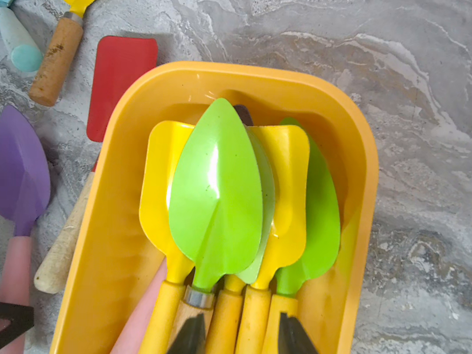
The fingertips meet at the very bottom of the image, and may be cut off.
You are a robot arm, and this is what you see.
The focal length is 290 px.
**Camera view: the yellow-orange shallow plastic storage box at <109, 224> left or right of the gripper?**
Left.

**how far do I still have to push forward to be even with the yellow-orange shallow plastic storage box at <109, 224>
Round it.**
Approx. 4 inches.

